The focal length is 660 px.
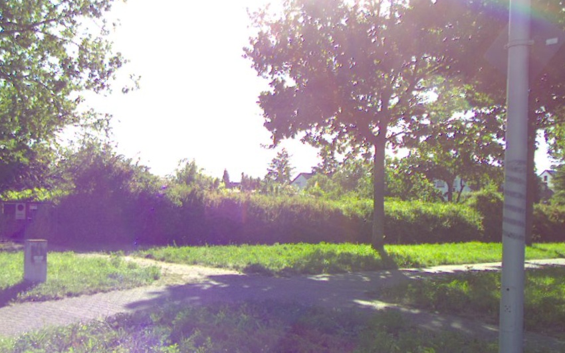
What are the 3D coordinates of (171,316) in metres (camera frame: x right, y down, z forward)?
(-1.29, 1.58, 7.59)

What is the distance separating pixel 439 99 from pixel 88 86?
13.5 metres

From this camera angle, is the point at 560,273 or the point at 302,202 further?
the point at 302,202

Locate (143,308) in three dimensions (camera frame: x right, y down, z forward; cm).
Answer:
(-181, 168, 849)

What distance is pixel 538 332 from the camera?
9086 mm

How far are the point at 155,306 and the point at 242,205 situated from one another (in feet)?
63.4

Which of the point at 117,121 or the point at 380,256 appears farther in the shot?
the point at 117,121

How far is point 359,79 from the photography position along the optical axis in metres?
23.8

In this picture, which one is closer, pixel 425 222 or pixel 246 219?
pixel 246 219

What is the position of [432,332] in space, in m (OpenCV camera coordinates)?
(1.72, 1.79, 8.26)

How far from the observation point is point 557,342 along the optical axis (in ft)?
27.6

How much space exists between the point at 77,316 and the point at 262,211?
19933 mm

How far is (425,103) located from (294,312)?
15594mm

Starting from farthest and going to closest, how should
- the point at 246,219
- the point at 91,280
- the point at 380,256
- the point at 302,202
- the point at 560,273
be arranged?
the point at 302,202 → the point at 246,219 → the point at 380,256 → the point at 560,273 → the point at 91,280

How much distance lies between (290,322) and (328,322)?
0.46 m

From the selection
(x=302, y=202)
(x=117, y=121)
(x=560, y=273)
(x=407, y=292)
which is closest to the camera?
(x=407, y=292)

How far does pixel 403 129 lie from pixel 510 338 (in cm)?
1473

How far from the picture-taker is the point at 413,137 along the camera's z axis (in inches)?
864

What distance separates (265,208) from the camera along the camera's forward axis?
2812cm

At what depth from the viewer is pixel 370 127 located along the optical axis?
20733mm

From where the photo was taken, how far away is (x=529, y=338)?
805cm

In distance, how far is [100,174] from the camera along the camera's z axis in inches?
975

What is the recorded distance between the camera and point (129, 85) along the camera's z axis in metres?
13.2
